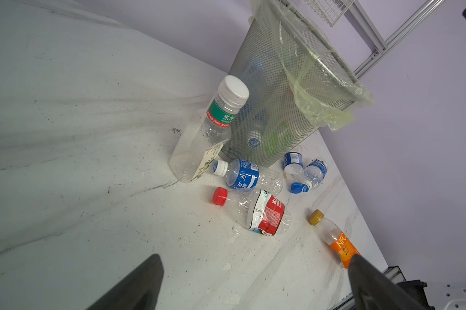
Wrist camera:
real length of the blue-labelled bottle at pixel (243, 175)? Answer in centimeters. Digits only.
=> 16.4
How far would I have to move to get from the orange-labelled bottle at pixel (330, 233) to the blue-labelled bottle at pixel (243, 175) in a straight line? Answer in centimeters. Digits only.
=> 27.9
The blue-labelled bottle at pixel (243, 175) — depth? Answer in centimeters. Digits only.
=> 37.3
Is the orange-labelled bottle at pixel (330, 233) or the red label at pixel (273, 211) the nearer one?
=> red label
